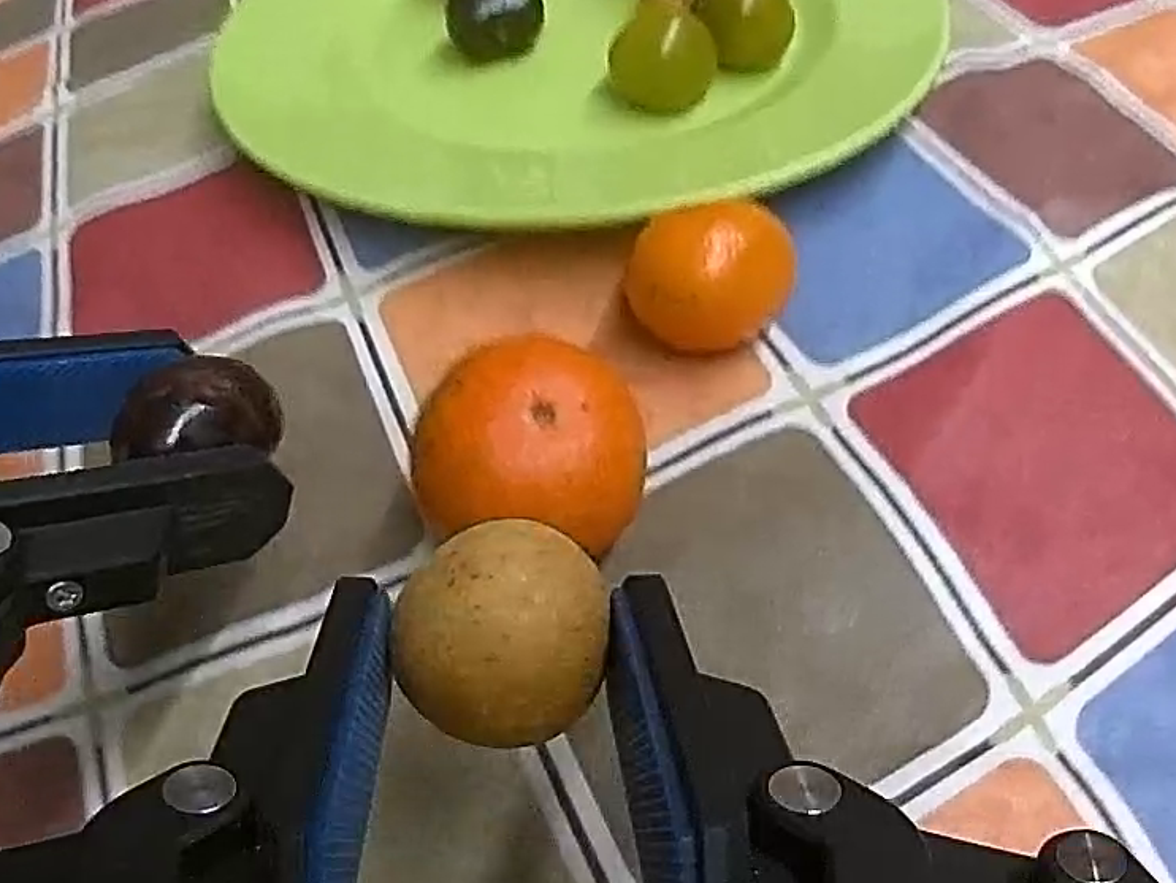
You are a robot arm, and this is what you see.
Pushing the tan round fruit at (501, 633) to the large orange at (528, 443) moves it, in depth from the camera, farther
Vertical direction in the photo, the large orange at (528, 443) to the tan round fruit at (501, 633): down.
